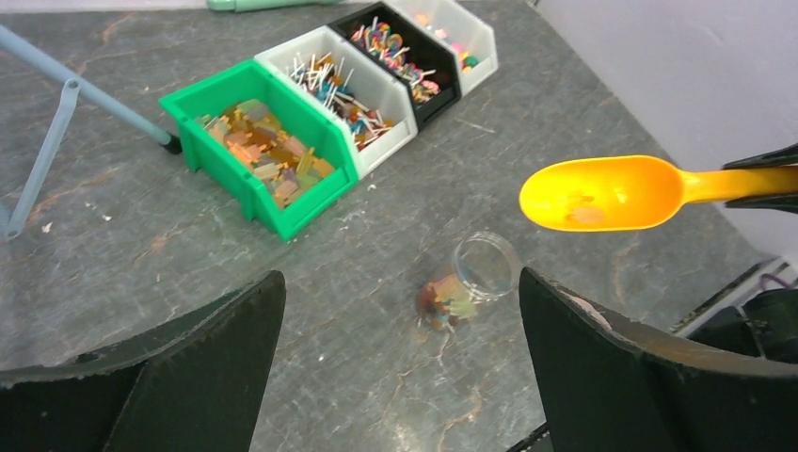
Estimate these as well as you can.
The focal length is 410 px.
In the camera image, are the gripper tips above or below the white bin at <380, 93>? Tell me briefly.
In the camera image, the gripper tips are below the white bin at <380, 93>.
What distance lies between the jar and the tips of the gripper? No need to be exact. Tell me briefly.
The fingertips are 25 centimeters from the jar.
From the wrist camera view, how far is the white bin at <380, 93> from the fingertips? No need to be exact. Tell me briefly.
approx 43 centimeters
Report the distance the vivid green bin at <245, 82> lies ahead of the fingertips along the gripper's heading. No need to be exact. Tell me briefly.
About 34 centimeters, forward only.
